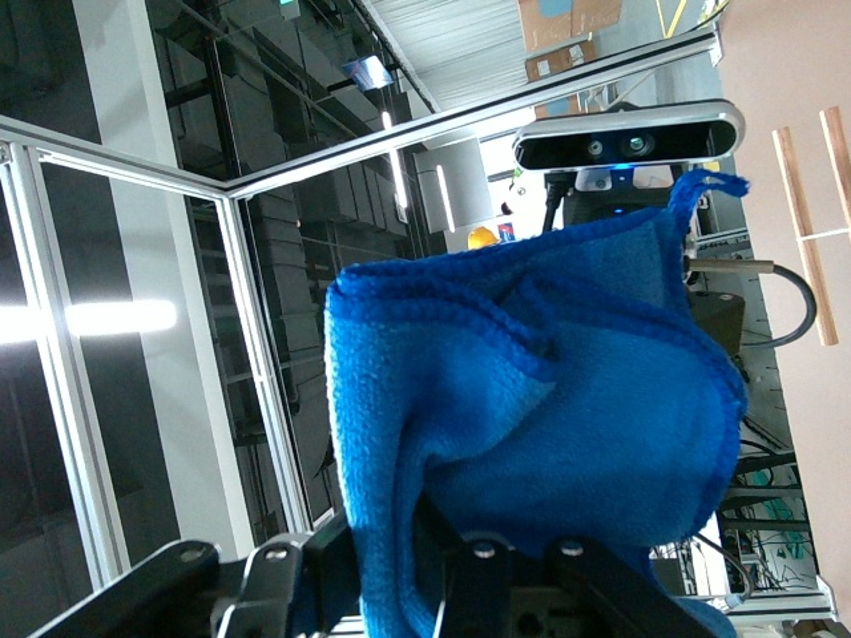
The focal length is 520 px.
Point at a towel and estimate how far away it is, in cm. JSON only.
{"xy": [536, 384], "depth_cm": 11.0}
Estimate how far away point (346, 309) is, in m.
0.104
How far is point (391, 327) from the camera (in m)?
0.105
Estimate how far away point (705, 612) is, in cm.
10.2
